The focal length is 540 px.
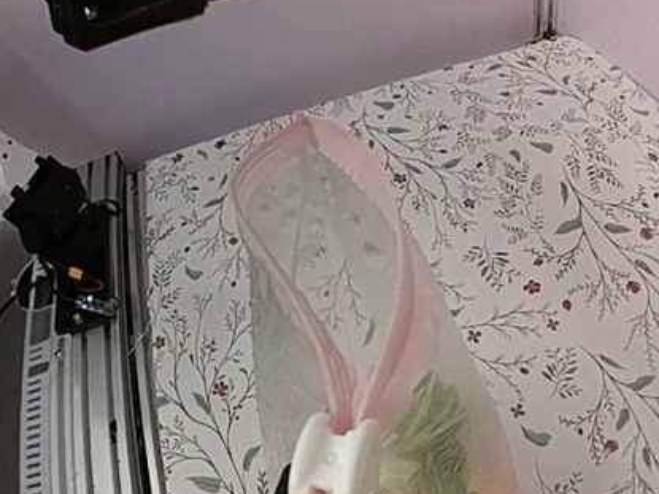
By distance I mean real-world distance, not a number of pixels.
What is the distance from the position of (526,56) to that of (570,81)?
0.091 metres

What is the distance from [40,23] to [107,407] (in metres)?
0.485

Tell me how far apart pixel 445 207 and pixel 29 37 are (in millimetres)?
570

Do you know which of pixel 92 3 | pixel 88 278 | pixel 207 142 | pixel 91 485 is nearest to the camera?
pixel 92 3

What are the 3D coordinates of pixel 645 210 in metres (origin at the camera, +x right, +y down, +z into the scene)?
(0.351, -0.035, 0.531)

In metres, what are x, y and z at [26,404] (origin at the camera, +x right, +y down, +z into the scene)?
(-0.324, 0.176, 0.506)

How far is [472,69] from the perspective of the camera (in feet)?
2.466

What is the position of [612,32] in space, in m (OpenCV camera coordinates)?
(0.420, -0.305, 0.678)

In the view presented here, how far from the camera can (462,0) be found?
0.757 metres

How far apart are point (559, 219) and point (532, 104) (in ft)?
0.692

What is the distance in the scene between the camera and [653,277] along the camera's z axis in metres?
0.478

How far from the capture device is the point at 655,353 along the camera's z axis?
16.88 inches

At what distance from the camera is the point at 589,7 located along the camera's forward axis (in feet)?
2.300

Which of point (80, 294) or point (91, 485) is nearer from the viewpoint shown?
point (91, 485)

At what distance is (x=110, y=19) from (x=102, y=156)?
599 mm

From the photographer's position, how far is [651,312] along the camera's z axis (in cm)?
45.6

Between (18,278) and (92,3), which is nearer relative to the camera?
(92,3)

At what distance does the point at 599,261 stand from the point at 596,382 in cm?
13.4

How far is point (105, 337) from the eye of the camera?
55.1 centimetres

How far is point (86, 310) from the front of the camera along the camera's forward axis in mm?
565

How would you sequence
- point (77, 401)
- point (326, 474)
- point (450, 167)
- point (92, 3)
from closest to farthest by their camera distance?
point (326, 474) < point (92, 3) < point (77, 401) < point (450, 167)

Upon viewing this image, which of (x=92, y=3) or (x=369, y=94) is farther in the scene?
(x=369, y=94)

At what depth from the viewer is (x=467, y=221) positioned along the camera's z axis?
0.570 meters
